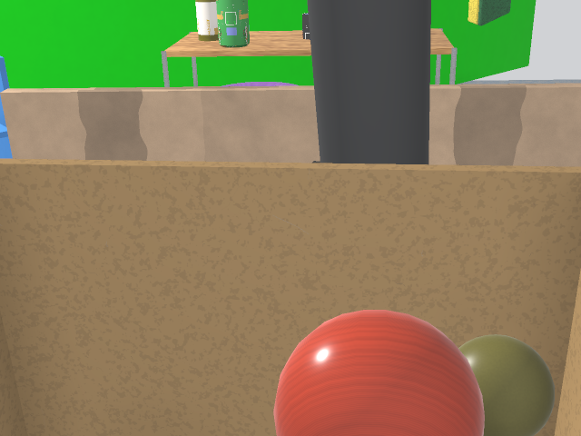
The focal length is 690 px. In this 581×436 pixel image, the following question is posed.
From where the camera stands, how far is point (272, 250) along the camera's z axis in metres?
0.328

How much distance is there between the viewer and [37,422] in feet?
1.275

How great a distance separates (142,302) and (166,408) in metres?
0.066

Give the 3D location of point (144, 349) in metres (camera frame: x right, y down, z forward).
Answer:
(-0.076, 0.068, 0.359)

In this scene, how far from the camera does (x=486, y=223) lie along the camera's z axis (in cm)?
31.0

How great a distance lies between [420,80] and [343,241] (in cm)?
15.1

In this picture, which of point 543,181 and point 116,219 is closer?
point 543,181

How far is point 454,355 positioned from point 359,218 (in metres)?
0.105

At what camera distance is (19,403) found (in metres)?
0.383

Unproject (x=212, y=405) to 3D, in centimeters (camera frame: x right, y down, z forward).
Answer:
(-4.1, 10.0, 36.9)

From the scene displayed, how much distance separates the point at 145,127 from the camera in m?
0.801

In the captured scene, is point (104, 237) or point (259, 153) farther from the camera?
point (259, 153)

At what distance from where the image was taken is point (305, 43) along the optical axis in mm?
1678

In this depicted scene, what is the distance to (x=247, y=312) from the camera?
343 millimetres

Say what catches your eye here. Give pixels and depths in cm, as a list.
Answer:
- ball (510, 384): 25.5 cm

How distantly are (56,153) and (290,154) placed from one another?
278mm

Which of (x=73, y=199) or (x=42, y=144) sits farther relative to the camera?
(x=42, y=144)

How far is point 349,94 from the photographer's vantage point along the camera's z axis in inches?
16.54
